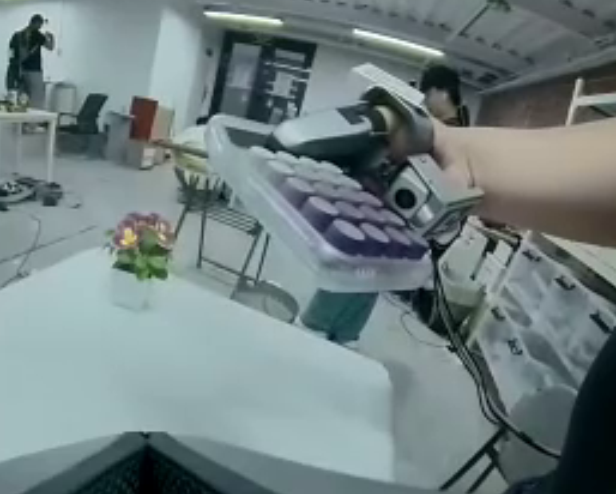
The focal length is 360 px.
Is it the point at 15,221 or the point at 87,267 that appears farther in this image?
the point at 15,221

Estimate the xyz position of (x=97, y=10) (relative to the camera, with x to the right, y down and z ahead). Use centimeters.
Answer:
(-260.8, -344.2, 394.8)

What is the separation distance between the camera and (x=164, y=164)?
16.904 ft

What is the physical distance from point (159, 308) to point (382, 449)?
39.5cm

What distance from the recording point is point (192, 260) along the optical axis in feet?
8.539

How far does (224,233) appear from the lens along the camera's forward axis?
3273 mm

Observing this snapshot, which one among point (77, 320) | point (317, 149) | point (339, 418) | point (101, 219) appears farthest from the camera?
point (101, 219)

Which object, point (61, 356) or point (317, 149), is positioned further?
point (61, 356)

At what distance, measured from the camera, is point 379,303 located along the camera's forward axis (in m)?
3.100

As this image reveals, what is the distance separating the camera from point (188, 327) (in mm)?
541

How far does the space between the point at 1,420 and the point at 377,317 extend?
2.731 meters

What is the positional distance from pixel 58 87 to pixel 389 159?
5.719 m

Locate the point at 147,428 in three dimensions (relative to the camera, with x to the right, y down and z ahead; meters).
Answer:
(-0.162, 0.205, 0.348)

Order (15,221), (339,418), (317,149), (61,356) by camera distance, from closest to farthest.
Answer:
(317,149) → (61,356) → (339,418) → (15,221)

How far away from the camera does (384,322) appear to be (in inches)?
110.73

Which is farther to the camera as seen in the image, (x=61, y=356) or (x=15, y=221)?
(x=15, y=221)

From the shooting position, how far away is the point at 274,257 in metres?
3.209

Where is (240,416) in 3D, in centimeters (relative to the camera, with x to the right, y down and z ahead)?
(-7.1, 21.2, 43.2)

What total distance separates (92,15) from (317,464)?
5.773 meters

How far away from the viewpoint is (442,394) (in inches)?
88.96

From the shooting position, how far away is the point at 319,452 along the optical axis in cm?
43.9

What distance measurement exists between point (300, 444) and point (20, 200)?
3.180 metres

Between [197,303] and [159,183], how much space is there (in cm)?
406.8
